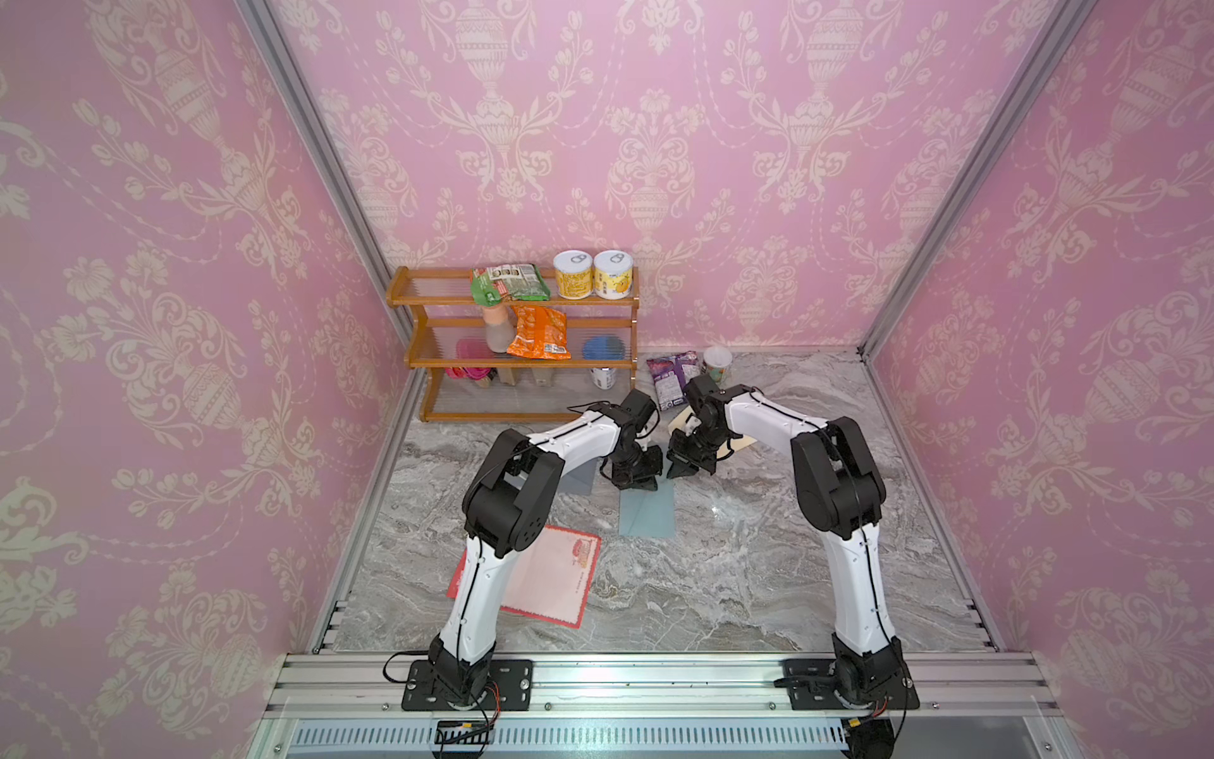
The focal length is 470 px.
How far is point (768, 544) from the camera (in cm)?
90.3
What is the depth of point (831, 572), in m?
0.649
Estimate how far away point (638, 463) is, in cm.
87.0
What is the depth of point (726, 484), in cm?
98.5
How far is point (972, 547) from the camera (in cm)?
91.0
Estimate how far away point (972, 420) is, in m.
0.915
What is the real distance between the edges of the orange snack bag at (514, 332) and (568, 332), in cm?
11.7
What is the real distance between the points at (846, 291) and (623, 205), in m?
0.578
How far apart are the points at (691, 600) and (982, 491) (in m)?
0.586
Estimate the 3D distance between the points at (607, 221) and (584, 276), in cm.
16.9
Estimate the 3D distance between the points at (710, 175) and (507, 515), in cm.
73.0
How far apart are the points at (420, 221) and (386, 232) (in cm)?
8.5
